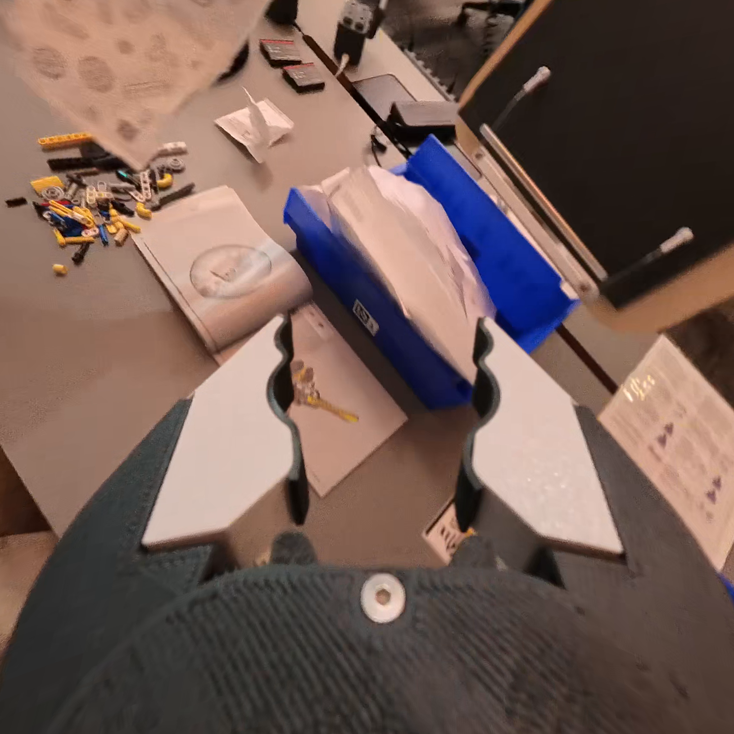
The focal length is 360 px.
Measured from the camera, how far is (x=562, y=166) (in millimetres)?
350

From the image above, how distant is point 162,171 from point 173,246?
0.350 ft

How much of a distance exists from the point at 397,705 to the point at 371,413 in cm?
36.5

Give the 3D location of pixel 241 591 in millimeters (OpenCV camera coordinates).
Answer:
(-17, 31, 53)

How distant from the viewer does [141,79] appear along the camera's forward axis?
25.4 cm

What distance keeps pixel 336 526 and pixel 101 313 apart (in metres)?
0.313

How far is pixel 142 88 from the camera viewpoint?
256 mm

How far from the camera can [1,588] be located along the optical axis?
311mm

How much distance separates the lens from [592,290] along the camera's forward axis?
360mm

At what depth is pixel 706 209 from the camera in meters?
0.296

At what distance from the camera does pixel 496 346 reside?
0.109m

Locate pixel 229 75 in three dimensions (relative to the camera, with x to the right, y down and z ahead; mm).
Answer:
(-199, -428, 517)

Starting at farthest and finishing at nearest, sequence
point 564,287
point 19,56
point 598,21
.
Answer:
point 564,287
point 598,21
point 19,56

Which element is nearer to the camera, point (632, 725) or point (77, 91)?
point (632, 725)

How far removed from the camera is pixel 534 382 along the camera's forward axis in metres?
0.094

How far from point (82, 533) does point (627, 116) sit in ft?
1.508

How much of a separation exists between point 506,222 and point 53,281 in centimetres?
49.0

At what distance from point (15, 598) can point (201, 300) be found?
279 mm

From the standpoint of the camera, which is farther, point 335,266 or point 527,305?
point 527,305

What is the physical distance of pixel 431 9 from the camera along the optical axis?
201.5cm

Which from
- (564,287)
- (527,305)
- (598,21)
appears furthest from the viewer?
(564,287)

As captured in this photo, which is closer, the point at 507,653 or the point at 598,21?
the point at 507,653

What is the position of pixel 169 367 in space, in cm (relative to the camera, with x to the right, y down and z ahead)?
(-19.5, -0.1, 37.3)
